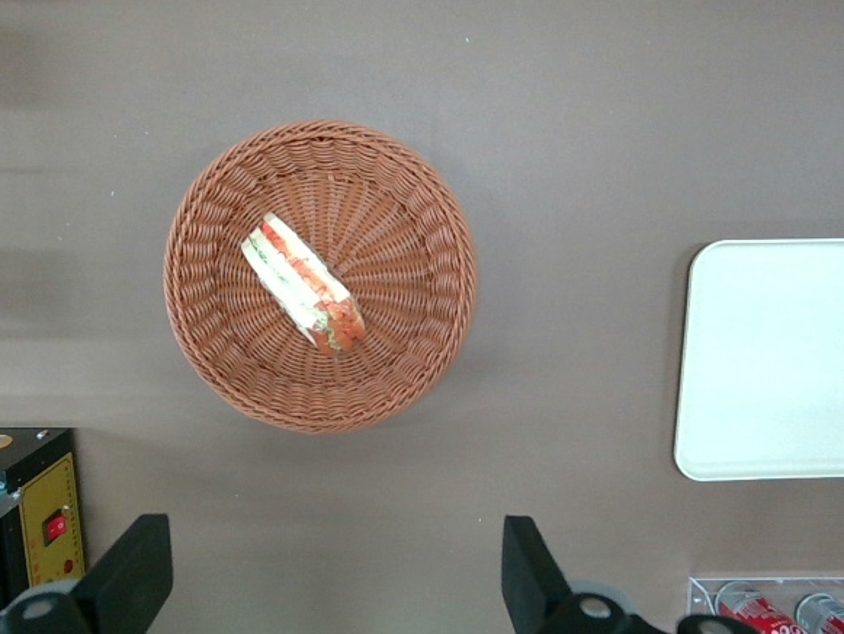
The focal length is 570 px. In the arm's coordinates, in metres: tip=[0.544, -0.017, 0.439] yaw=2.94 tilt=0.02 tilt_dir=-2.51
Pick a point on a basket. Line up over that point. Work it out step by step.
Basket: pixel (368, 204)
Going straight down, the gripper lands at: (364, 331)
Gap right in the image ≈ 0.007 m
Gap up in the image ≈ 0.128 m
Image right, in the arm's axes = (cos(yaw), sin(yaw)) = (cos(2.94), sin(2.94)) = (-0.980, 0.200)
Image up, in the arm's axes = (-sin(yaw), cos(yaw)) = (-0.200, -0.980)
Move = gap right * image right + gap up * image up = 0.007 * (-0.980, 0.200) + 0.128 * (-0.200, -0.980) = (-0.032, -0.124) m
Target = tip + move = (0.544, -0.017) + (-0.032, -0.124) = (0.512, -0.141) m
Length of the move = sqrt((-0.032)^2 + (-0.124)^2) = 0.128 m
Lined up to begin with (within 0.02 m)? 0.128 >= 0.02, so no
